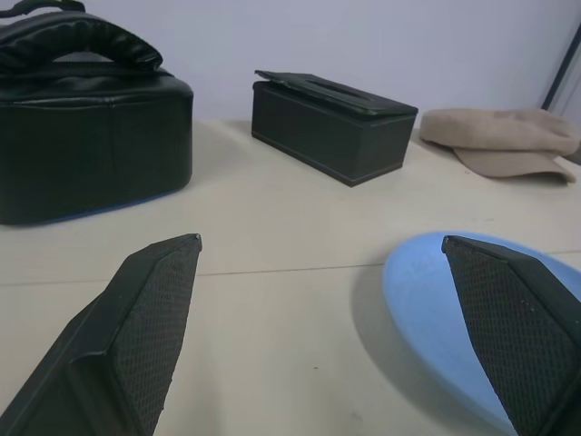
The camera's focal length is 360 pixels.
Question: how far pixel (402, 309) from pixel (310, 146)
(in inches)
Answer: About 11.2in.

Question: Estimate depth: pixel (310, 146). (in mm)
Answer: About 468mm.

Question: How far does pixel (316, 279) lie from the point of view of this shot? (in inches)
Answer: About 10.7in.

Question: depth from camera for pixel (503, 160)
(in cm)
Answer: About 51.4cm.

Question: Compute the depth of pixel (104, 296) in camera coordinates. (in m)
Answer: About 0.066m.

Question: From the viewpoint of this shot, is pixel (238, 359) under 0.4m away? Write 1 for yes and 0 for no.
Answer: 1

